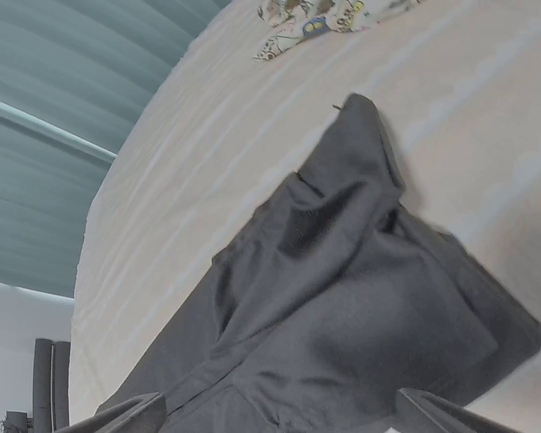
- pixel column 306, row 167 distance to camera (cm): 22
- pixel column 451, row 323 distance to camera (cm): 10
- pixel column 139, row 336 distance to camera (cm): 34
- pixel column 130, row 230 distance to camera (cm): 53
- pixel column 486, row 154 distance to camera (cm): 13
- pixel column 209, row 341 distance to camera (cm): 21
